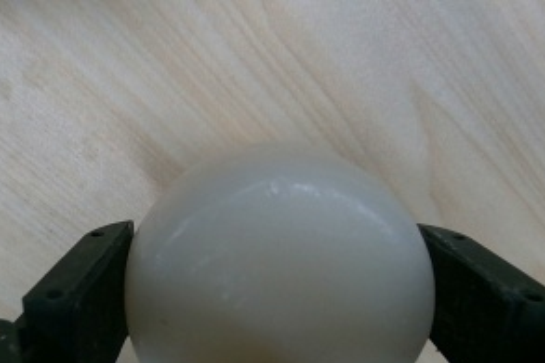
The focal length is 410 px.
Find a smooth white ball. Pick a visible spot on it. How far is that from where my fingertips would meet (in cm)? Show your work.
Where the fingertips would meet: at (269, 246), depth ≈ 11.2 cm
Smooth white ball: at (279, 289), depth ≈ 7.6 cm
Forward = object depth - fingertip depth = 7.6 - 11.2 = -3.6 cm
Right of the fingertips ≈ -0.1 cm
Down from the fingertips ≈ 0.6 cm
Straight-line distance = √(forward² + right² + down²) = √((-3.6)² + (-0.1)² + 0.6²) = 3.7 cm
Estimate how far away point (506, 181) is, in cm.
13.8
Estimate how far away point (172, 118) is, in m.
0.125
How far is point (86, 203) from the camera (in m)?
0.133
